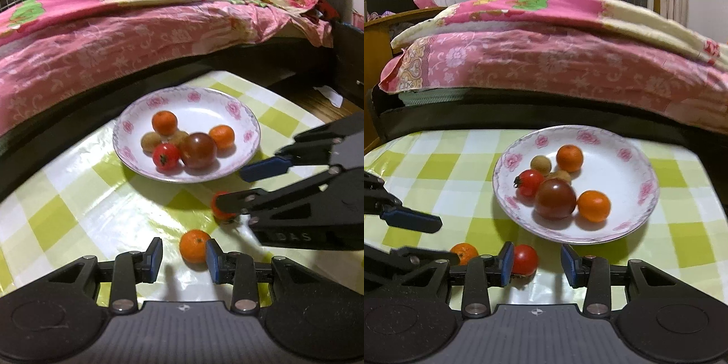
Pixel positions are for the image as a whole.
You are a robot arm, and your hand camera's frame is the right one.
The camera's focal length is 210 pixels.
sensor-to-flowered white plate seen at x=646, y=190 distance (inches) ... 8.3
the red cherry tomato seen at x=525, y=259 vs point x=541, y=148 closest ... red cherry tomato seen at x=525, y=259
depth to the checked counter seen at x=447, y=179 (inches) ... 10.3
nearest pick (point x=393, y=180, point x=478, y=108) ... point x=393, y=180
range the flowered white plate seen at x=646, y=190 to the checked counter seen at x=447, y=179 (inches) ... 9.8
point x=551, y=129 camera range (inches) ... 11.2
